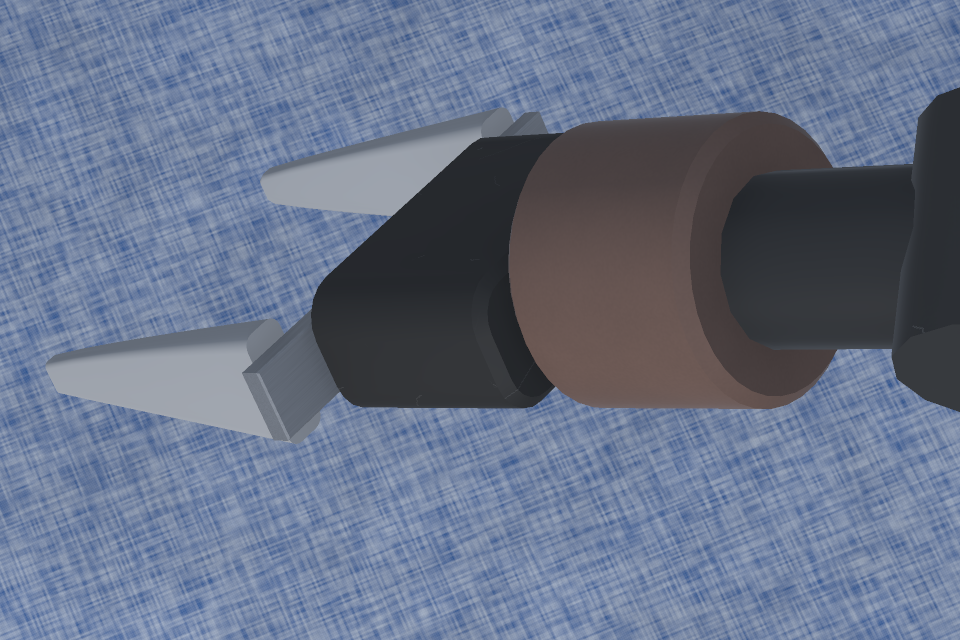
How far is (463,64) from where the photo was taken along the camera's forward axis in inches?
53.79

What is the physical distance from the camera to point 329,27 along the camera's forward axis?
4.500 ft

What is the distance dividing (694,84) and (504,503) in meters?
0.180

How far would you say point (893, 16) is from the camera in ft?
4.516

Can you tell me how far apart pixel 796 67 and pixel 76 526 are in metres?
0.316

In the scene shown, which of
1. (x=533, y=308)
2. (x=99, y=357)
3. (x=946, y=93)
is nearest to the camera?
(x=946, y=93)

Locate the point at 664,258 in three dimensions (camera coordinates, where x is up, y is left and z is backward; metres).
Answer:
(0.014, -0.042, -0.840)

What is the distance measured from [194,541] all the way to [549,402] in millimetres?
135

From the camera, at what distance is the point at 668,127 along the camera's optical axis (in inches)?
34.04

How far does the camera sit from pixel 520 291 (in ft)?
2.855

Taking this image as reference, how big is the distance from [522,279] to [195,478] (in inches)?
17.69

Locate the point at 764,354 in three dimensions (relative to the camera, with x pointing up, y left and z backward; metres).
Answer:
(-0.008, -0.066, -0.859)

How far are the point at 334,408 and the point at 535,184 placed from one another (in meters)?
0.447

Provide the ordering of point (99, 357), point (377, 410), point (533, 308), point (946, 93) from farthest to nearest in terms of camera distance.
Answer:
1. point (377, 410)
2. point (99, 357)
3. point (533, 308)
4. point (946, 93)

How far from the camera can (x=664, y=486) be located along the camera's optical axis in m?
1.301

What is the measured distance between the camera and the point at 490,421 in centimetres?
131.0

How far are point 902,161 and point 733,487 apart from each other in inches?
5.65

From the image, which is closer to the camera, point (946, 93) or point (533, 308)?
point (946, 93)

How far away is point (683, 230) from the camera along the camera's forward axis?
83.9cm

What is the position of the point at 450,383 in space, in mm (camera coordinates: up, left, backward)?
(-15, 7, -886)

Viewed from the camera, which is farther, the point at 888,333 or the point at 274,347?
the point at 274,347

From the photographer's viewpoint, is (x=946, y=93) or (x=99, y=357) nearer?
(x=946, y=93)

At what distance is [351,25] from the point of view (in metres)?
1.372
